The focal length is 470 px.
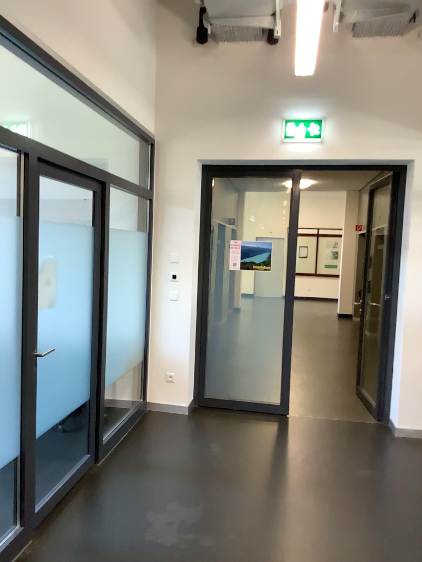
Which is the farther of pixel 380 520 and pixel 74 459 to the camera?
pixel 74 459

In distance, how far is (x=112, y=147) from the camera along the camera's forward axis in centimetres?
441

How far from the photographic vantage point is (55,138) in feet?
13.6

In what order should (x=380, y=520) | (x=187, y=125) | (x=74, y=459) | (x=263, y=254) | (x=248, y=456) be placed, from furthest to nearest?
(x=263, y=254) > (x=187, y=125) > (x=248, y=456) > (x=74, y=459) > (x=380, y=520)

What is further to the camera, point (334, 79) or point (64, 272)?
point (334, 79)

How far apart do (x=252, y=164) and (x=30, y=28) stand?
2.42 m

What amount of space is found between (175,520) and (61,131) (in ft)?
11.0

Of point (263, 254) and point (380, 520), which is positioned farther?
point (263, 254)

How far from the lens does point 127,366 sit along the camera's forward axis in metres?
4.44

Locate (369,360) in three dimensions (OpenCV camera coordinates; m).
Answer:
(1.69, 0.90, 4.94)

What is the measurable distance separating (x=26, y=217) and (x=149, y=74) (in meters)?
2.51

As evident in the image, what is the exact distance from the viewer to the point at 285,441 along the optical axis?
3875mm

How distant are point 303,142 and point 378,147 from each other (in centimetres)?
64

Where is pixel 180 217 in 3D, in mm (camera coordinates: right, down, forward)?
(-283, -544, 4398)

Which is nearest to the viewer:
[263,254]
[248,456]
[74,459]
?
[74,459]

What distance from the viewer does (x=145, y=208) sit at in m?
4.50

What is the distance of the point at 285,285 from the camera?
4.50 m

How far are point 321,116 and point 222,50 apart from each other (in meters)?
1.09

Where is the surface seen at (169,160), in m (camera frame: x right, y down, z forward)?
(-0.39, -1.09, 4.41)

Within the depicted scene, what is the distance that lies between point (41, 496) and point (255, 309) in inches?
106

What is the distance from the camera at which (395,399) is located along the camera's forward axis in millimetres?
4223

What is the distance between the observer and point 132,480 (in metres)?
3.15

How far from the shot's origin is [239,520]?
2.76 meters
